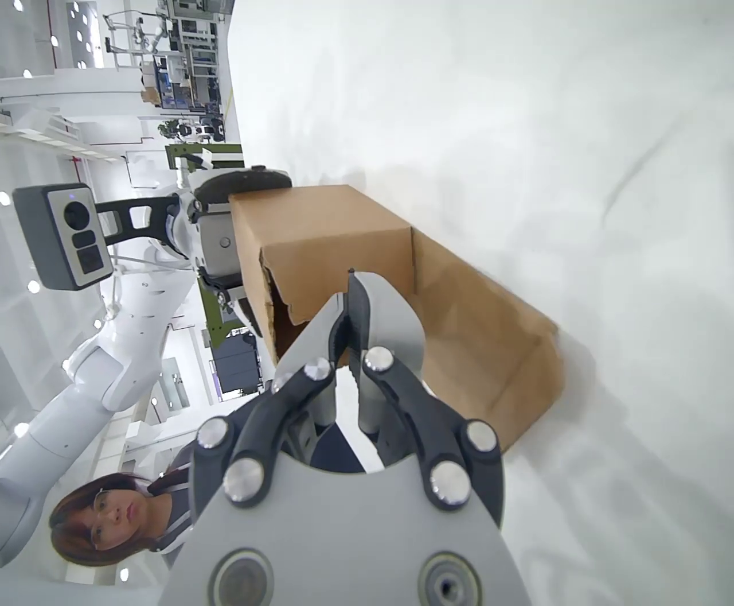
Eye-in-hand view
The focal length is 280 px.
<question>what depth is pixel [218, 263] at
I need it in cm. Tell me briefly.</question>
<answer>Relative to the camera, pixel [218, 263] sits at a depth of 20.3 cm.</answer>
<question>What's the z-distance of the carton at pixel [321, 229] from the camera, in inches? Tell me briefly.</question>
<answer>In this image, the depth of the carton at pixel [321, 229] is roughly 4.9 in.</answer>
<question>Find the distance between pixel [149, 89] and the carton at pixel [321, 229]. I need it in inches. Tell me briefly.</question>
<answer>Pixel [149, 89] and the carton at pixel [321, 229] sit about 228.7 in from each other.</answer>
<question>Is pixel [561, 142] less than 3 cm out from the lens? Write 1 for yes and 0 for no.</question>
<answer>0</answer>
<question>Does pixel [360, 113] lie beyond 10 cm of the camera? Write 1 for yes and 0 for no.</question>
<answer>1</answer>
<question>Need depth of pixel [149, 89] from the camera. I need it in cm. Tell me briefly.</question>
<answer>Seen from the camera, pixel [149, 89] lies at a depth of 391.6 cm.</answer>
